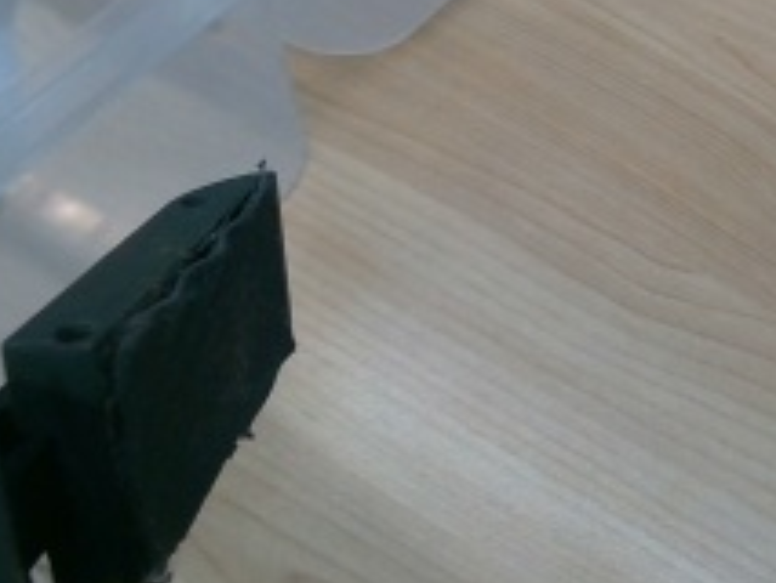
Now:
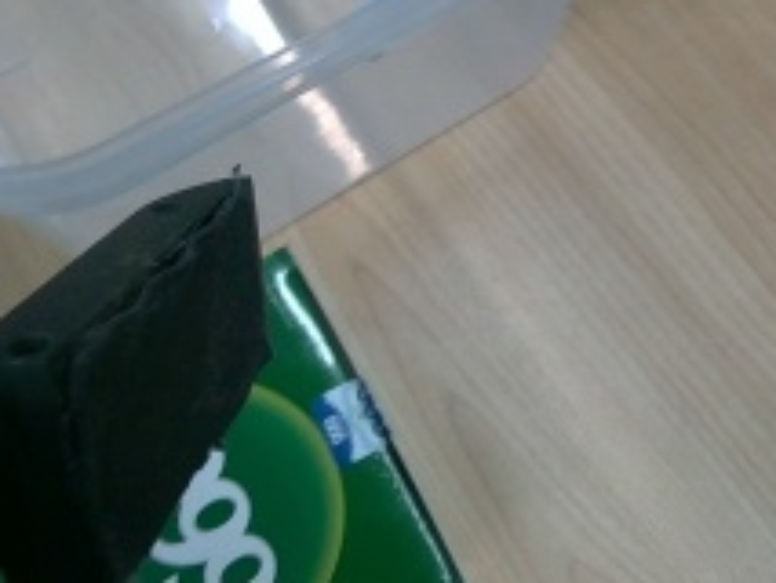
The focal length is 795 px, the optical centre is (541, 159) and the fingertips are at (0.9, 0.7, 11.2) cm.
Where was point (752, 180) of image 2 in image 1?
[569, 201]
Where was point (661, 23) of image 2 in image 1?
[420, 80]
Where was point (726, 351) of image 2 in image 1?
[602, 395]
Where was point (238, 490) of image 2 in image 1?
out of view
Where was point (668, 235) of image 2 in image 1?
[495, 293]
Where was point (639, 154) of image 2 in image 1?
[437, 220]
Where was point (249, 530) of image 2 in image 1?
out of view
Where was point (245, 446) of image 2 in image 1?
out of view
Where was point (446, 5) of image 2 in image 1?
[90, 94]
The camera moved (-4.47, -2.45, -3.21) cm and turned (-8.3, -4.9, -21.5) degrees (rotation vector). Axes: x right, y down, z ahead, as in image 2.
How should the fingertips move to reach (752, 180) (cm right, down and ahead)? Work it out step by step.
Match in image 1: (569, 201)
Lens distortion: small
With the camera's turn undone = (569, 201) rotated by (8.3, 4.9, 21.5) degrees = (640, 108)
Disparity in x = 640 - 752 = -112 px
Pixels from centre = 640 - 541 = 99 px
Depth = (focal length · move right - pixels from centre · move ahead) / disparity = (795 · (-4.47) - 99 · (-3.21)) / (-112) = (-3553.65 - (-317.79)) / (-112) = -3235.86 / (-112) = 28.9 cm
Right of the camera = (x - centre x) · depth / focal length = (752 - 541) · 28.9 / 795 = 7.7 cm
Down from the camera = (y - centre y) · depth / focal length = (180 - 159) · 28.9 / 795 = 0.8 cm
Offset = (right, down, depth) - fingertips = (7.7, 0.8, 28.9) - (0.9, 0.7, 11.2) = (6.8, 0.1, 17.7) cm
Between the fingers? no
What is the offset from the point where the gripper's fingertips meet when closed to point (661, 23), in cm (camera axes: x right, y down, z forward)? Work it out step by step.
Match in image 1: (420, 80)
Lens distortion: small
With the camera's turn undone = (420, 80) rotated by (8.3, 4.9, 21.5) degrees = (545, -63)
Disparity in x = 545 - 661 = -116 px
Pixels from centre = 545 - 541 = 4 px
Depth = (focal length · move right - pixels from centre · move ahead) / disparity = (795 · (-4.47) - 4 · (-3.21)) / (-116) = (-3553.65 - (-12.84)) / (-116) = -3540.81 / (-116) = 30.5 cm
Right of the camera = (x - centre x) · depth / focal length = (661 - 541) · 30.5 / 795 = 4.6 cm
Down from the camera = (y - centre y) · depth / focal length = (23 - 159) · 30.5 / 795 = -5.2 cm
Offset = (right, down, depth) - fingertips = (4.6, -5.2, 30.5) - (0.9, 0.7, 11.2) = (3.7, -5.9, 19.3) cm
Between the fingers? no
